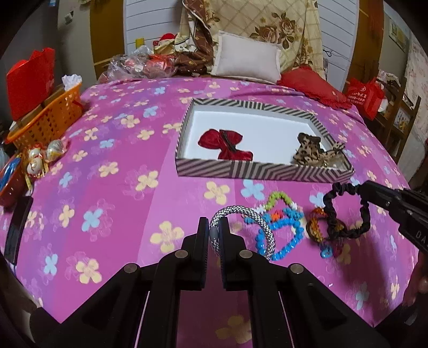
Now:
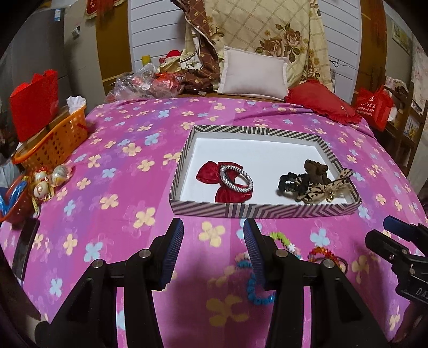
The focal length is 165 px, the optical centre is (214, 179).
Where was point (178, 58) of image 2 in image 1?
[173, 41]
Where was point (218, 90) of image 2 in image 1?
[211, 72]
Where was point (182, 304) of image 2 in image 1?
hidden
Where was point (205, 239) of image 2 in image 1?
[210, 197]
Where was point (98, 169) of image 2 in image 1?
[95, 141]
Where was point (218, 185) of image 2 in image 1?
[219, 150]
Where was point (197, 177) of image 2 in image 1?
[199, 142]
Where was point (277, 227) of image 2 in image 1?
[278, 187]
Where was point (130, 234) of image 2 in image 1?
[132, 197]
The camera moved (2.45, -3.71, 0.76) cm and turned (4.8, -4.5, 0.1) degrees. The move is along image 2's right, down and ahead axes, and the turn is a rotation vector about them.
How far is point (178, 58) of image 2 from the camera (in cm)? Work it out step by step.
In image 1: (173, 41)
Lens distortion: too large to triangulate
Estimated depth: about 78.5 cm
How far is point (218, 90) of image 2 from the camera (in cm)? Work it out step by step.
In image 1: (211, 72)
Lens distortion: too large to triangulate
Estimated depth: about 80.4 cm
